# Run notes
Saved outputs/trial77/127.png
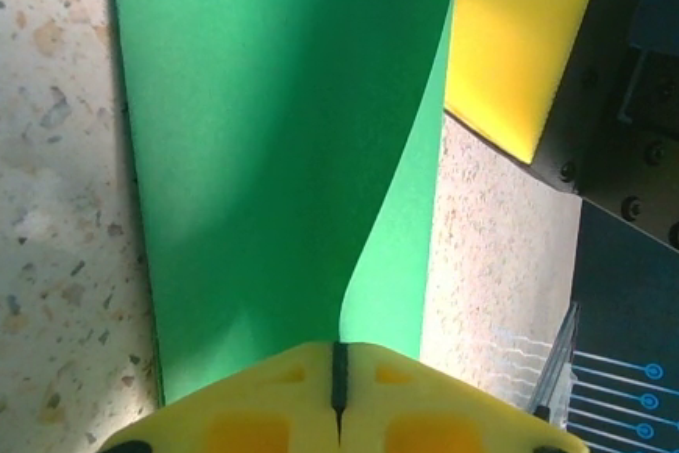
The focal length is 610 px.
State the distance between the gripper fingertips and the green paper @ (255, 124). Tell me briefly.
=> roughly 4.3 centimeters
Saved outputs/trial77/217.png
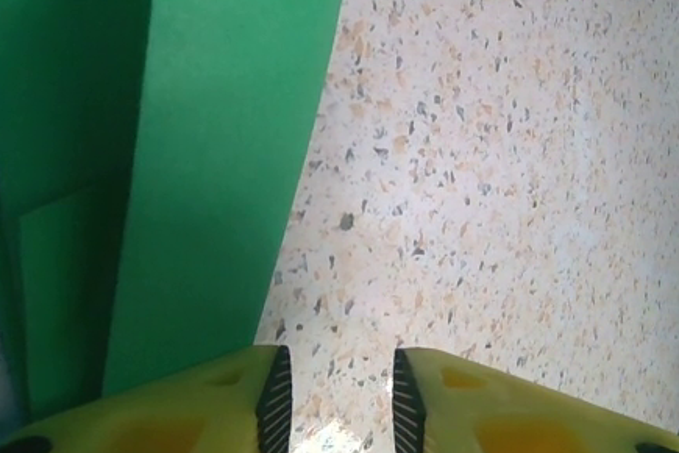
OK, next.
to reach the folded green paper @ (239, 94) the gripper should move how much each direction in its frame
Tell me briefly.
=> Move the gripper 1.3 centimeters left, 4.5 centimeters up and 0.2 centimeters forward.
